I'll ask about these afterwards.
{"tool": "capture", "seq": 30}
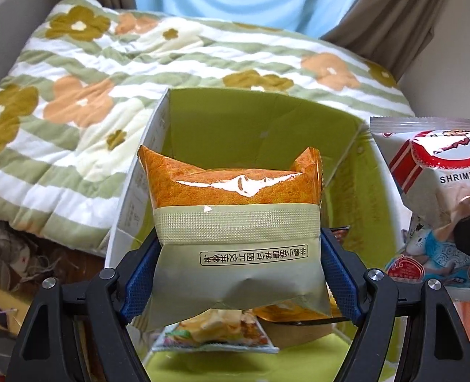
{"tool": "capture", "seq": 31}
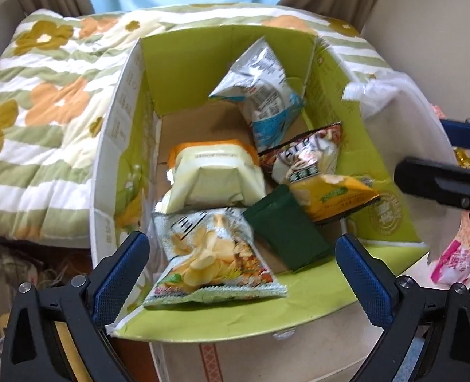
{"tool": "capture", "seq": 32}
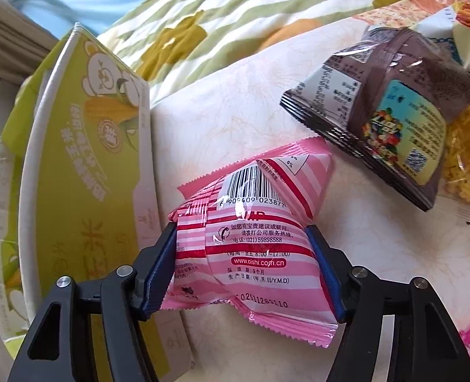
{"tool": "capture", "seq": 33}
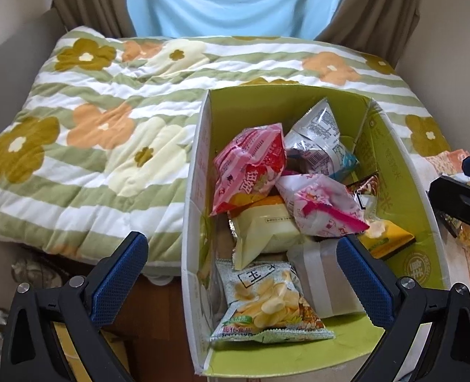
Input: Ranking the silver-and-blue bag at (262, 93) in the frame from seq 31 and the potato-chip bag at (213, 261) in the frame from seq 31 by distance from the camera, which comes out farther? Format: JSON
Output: {"value": "silver-and-blue bag"}
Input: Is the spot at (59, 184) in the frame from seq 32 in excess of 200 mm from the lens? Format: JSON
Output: {"value": false}
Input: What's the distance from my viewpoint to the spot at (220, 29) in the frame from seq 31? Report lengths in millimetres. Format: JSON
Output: {"value_mm": 230}
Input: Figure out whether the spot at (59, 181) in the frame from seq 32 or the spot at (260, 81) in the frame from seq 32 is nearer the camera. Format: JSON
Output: {"value": "spot at (59, 181) in the frame from seq 32"}
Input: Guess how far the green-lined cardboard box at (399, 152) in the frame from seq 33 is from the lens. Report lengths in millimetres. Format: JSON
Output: {"value_mm": 228}
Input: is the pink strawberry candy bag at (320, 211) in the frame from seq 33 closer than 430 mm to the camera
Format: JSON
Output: {"value": true}
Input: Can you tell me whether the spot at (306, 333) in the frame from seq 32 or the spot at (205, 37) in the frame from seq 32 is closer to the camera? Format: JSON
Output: {"value": "spot at (306, 333) in the frame from seq 32"}
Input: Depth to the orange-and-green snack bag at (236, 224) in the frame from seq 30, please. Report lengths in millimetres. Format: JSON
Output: {"value_mm": 89}
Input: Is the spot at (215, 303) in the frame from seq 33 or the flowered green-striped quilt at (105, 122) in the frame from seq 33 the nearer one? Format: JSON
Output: {"value": "spot at (215, 303) in the frame from seq 33"}
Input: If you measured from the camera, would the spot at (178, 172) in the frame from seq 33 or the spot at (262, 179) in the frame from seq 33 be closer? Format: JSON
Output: {"value": "spot at (262, 179) in the frame from seq 33"}
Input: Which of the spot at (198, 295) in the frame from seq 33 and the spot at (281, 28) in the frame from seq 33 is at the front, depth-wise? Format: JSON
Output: {"value": "spot at (198, 295) in the frame from seq 33"}
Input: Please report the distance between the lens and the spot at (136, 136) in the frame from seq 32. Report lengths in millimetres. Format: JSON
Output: {"value_mm": 183}
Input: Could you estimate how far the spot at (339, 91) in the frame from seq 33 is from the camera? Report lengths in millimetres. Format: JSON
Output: {"value_mm": 272}
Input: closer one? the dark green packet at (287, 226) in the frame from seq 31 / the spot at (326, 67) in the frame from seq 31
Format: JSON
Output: {"value": "dark green packet at (287, 226) in the frame from seq 31"}
